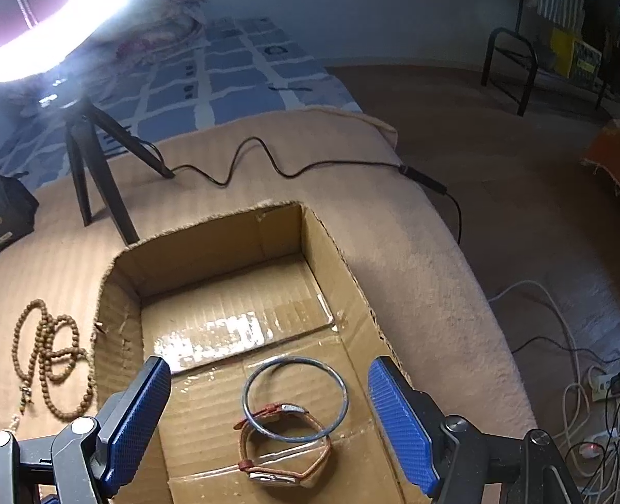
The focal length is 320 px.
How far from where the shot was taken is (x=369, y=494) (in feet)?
0.53

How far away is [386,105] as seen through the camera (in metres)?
1.16

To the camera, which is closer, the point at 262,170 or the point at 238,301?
the point at 238,301

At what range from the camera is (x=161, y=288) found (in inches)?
9.99

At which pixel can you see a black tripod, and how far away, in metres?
[108,183], 0.259 metres

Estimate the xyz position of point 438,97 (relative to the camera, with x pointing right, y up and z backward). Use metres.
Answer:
(0.599, 0.701, -1.238)

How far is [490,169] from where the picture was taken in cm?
93.0

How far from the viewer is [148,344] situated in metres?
0.23

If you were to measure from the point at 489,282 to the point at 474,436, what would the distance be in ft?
2.33

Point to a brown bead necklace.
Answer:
(52, 361)

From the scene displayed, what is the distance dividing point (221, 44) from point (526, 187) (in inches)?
42.97

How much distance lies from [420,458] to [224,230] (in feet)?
0.69

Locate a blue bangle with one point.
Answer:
(296, 361)

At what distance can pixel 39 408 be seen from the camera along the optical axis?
7.39 inches

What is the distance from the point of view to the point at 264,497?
0.16m

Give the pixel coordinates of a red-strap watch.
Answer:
(280, 477)

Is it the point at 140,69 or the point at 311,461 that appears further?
the point at 140,69

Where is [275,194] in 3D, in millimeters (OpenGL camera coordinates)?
(-37, 63, -344)

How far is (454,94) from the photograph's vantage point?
127.3cm

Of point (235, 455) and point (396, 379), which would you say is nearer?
point (396, 379)

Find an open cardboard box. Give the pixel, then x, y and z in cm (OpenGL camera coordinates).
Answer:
(121, 325), at (-14.4, -5.5, -20.8)

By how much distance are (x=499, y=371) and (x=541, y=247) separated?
72.2 cm
